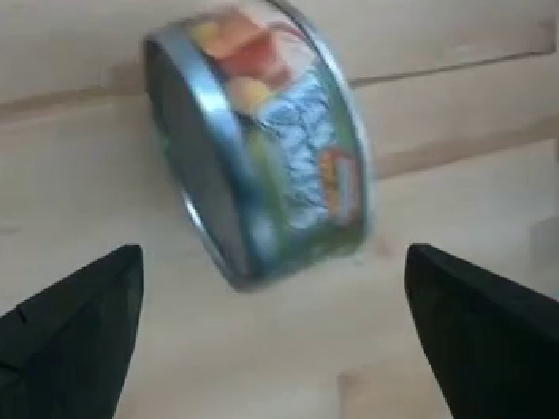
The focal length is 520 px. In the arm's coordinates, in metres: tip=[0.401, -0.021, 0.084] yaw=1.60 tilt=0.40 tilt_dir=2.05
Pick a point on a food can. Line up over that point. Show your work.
Food can: pixel (260, 139)
Going straight down, the gripper lands at: (249, 240)
Gap right in the picture ≈ 0.002 m
Gap up in the picture ≈ 0.025 m
Picture right, in the arm's axes = (cos(yaw), sin(yaw)) = (cos(1.60), sin(1.60)) = (-0.029, 1.000)
Picture up, in the arm's axes = (-sin(yaw), cos(yaw)) = (-1.000, -0.029)
Move = gap right * picture right + gap up * picture up = 0.002 * (-0.029, 1.000) + 0.025 * (-1.000, -0.029) = (-0.025, 0.001) m
Target = tip + move = (0.401, -0.021) + (-0.025, 0.001) = (0.376, -0.020) m
Distance to move = sqrt((-0.025)^2 + 0.001^2) = 0.025 m
Lined up before moving (within 0.02 m)? 0.025 >= 0.02, so no
